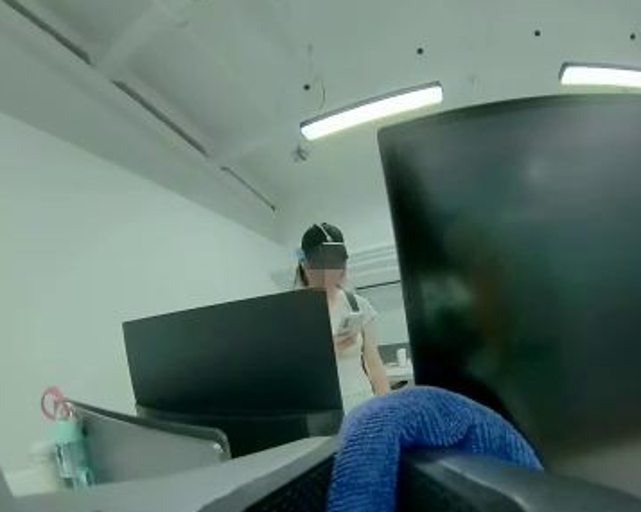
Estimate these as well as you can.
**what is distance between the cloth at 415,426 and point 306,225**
around 360.4cm

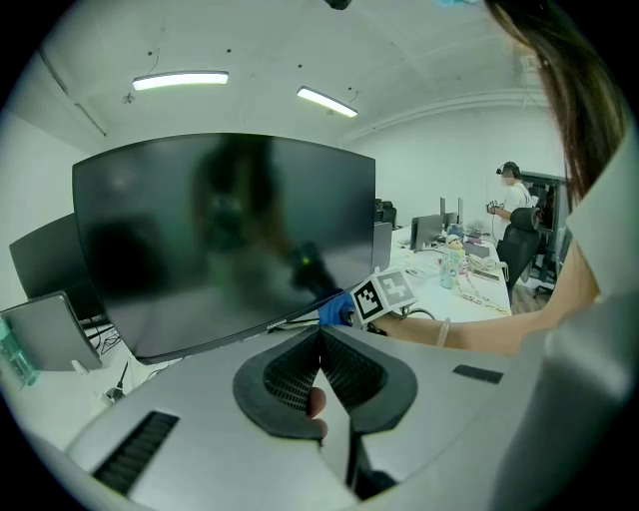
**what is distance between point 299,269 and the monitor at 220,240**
around 15.3cm

